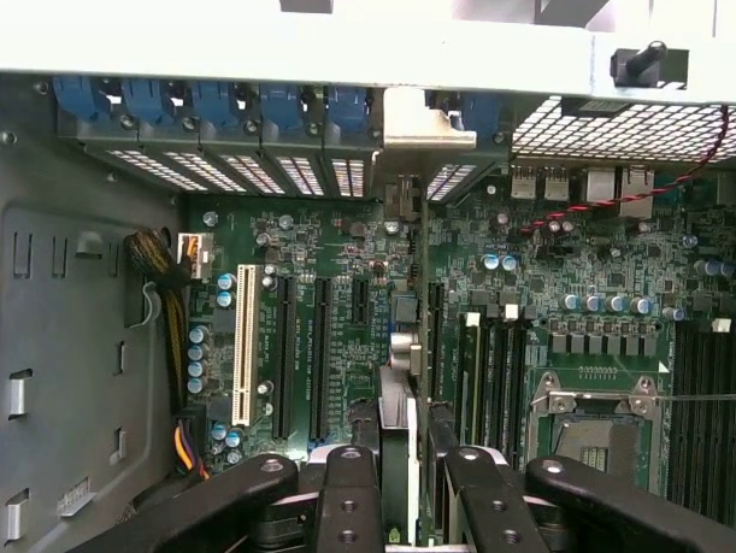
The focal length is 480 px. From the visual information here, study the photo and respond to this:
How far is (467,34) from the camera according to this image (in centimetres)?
11.5

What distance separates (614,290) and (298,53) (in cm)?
22.8

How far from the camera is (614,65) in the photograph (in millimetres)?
117

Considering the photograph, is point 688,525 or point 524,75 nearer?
point 688,525

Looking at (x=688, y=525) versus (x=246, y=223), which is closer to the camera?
(x=688, y=525)

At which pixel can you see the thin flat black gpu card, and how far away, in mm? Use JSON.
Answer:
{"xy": [398, 436], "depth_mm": 130}

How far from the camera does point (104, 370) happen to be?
19.5 cm

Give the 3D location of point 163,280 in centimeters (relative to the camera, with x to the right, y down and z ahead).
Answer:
(-8.7, 0.2, 20.1)

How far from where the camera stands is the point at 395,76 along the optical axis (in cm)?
11.5

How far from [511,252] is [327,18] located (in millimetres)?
184

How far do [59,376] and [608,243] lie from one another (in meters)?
0.270

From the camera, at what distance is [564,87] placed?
116 millimetres

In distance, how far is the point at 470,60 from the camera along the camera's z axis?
0.378ft

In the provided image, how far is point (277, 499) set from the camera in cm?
9.5

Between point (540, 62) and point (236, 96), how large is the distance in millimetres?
90

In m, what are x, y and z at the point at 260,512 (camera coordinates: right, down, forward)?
(-0.021, 0.047, 0.093)

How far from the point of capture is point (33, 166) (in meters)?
0.149

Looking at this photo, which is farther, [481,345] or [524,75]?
[481,345]
